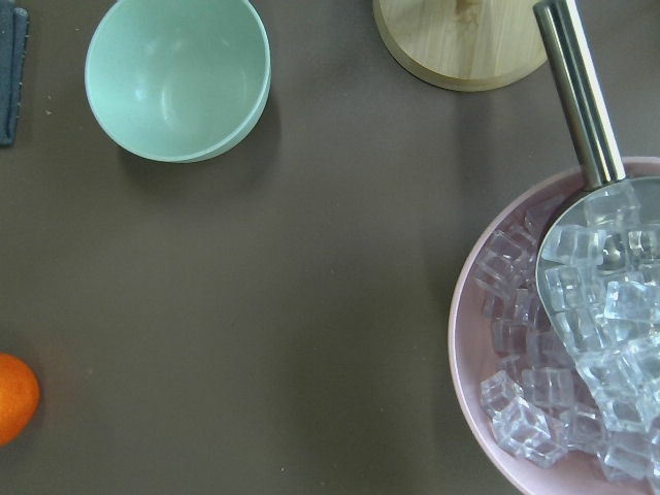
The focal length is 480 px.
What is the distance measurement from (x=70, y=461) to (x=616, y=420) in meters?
0.395

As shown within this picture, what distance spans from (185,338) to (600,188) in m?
0.308

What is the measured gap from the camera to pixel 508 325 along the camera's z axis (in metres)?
0.328

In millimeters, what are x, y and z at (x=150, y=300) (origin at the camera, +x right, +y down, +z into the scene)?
(-147, 44, 386)

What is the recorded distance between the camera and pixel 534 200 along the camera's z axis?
0.878 feet

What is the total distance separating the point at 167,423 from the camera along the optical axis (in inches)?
14.83

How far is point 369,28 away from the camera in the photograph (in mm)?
382

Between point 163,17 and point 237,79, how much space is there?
0.232 ft

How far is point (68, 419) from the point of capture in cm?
38.6

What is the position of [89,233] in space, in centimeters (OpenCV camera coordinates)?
(-20.1, -1.0, 39.7)

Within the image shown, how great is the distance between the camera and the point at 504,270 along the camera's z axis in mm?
294

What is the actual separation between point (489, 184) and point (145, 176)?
10.84 inches

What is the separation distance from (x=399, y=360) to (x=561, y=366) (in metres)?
0.113

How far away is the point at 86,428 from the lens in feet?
1.260

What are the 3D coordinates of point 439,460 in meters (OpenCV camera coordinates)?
(0.080, 0.158, 0.350)

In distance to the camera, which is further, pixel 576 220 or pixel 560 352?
pixel 560 352

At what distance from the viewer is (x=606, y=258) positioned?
0.870ft

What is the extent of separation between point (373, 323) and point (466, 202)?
116 mm

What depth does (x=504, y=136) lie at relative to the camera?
1.192ft

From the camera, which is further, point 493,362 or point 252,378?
point 252,378

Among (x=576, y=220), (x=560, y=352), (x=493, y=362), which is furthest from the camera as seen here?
(x=493, y=362)

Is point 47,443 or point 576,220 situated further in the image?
point 47,443

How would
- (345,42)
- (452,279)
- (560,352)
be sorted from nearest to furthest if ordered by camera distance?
(560,352) < (452,279) < (345,42)
